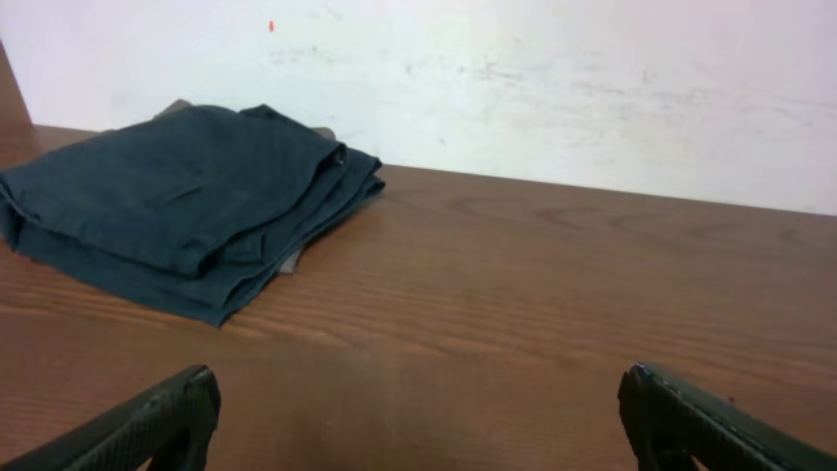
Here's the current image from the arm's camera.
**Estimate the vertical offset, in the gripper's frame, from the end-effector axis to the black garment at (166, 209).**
Down by 67 millimeters.

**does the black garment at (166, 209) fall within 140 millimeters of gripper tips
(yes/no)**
No.

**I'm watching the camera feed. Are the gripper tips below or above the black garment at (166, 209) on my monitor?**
Below.

